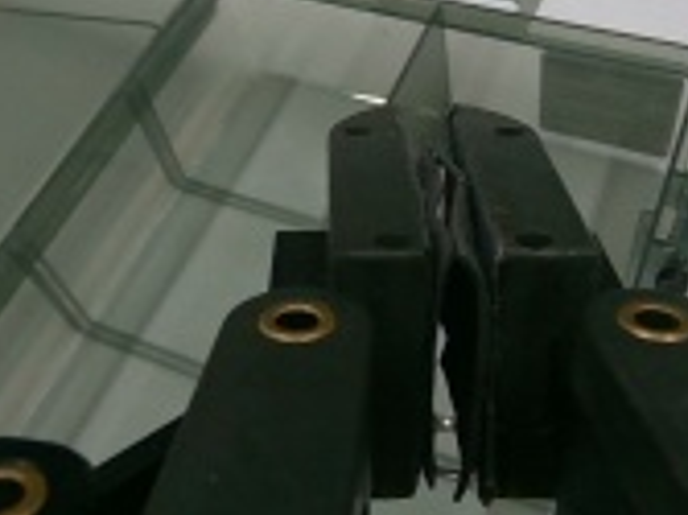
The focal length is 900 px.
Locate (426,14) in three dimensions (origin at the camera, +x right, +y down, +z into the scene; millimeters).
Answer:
(21, -61, 221)

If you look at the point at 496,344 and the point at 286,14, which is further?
the point at 286,14

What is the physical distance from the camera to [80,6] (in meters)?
0.277

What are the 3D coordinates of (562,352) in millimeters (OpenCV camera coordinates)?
(21, 9, 85)

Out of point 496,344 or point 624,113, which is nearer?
point 496,344

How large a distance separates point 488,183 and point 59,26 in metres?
0.222

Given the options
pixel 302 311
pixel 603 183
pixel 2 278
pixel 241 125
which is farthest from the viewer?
pixel 241 125

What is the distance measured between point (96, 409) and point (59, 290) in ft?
0.099

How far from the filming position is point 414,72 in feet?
0.694

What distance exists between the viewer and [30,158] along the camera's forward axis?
10.07 inches

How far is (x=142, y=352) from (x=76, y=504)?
0.538 ft

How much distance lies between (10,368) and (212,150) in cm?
8.2

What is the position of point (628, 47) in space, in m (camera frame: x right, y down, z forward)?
(0.066, -0.049, 0.204)

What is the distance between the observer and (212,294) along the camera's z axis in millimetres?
230

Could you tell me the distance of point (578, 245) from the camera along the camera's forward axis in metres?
0.084

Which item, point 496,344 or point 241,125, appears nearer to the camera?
point 496,344

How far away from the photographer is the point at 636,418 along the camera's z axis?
0.067 meters

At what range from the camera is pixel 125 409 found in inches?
8.48

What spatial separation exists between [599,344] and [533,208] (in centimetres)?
2.0

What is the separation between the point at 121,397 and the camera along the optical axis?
0.217 m

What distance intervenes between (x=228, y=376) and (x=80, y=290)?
0.166 metres

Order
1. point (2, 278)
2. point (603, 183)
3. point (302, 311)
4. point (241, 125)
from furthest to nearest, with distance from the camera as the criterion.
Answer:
1. point (241, 125)
2. point (603, 183)
3. point (2, 278)
4. point (302, 311)

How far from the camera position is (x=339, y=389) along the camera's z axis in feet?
0.229
